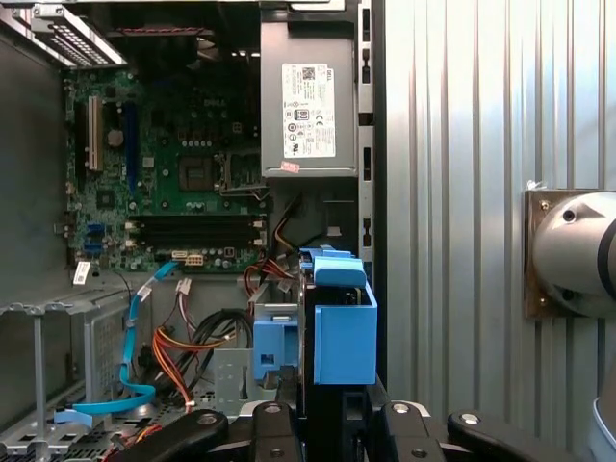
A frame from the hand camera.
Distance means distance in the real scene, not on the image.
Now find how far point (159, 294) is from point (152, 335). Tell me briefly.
The distance of point (152, 335) from point (159, 294) is about 5.1 cm.

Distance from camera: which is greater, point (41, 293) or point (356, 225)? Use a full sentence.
Of point (41, 293) and point (356, 225), the camera is farther from point (41, 293).

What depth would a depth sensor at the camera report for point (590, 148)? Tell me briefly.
The depth of point (590, 148) is 47.3 cm.

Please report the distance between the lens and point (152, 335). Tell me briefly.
The camera is separated from point (152, 335) by 46.3 cm.

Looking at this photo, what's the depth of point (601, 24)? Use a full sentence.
From where the picture was taken, point (601, 24) is about 47.1 cm away.

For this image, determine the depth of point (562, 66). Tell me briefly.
In camera coordinates, point (562, 66) has a depth of 47.1 cm.

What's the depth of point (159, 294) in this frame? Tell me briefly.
The camera is separated from point (159, 294) by 46.8 cm.

